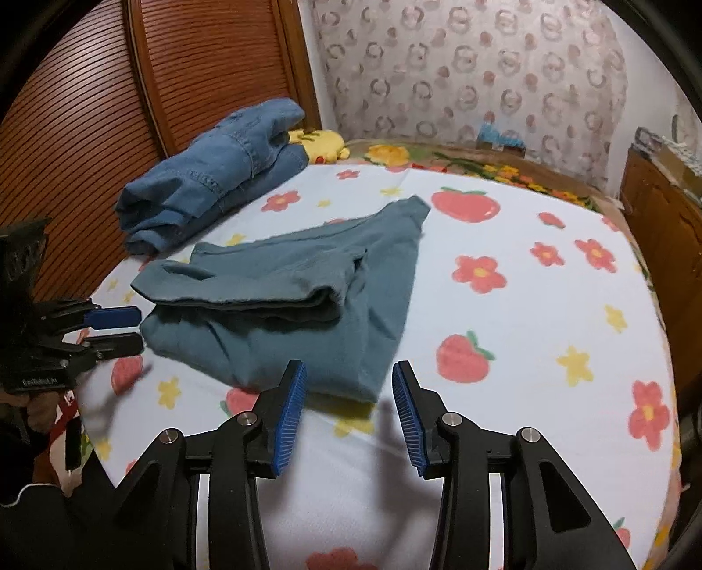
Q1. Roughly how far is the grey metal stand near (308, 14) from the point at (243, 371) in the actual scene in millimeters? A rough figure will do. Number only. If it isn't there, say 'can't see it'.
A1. can't see it

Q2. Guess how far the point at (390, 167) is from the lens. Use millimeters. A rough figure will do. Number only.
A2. 353

